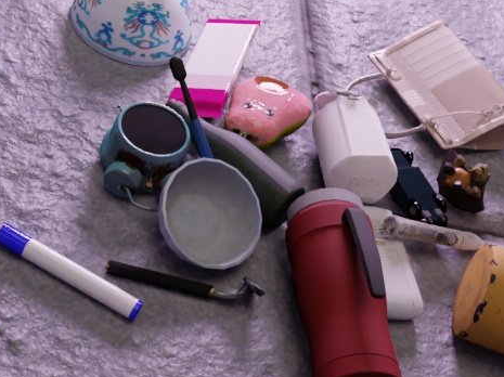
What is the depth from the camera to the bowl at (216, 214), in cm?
93.9
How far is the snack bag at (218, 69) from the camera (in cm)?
112.5
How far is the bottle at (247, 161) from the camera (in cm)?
101.4
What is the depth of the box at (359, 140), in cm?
107.0
